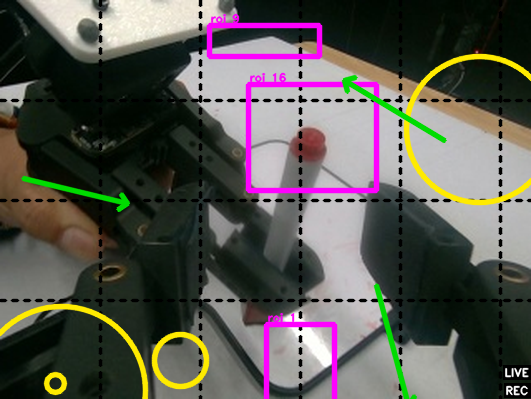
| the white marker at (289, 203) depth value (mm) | 119 |
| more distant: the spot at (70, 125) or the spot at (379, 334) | spot at (379, 334) |
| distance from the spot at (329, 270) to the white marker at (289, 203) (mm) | 138 |
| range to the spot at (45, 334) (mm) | 67 |
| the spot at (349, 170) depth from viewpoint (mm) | 339 |
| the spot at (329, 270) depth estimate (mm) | 244 |
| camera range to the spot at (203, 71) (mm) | 505 |
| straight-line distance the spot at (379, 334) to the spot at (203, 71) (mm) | 421 |
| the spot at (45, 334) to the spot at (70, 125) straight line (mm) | 94 |
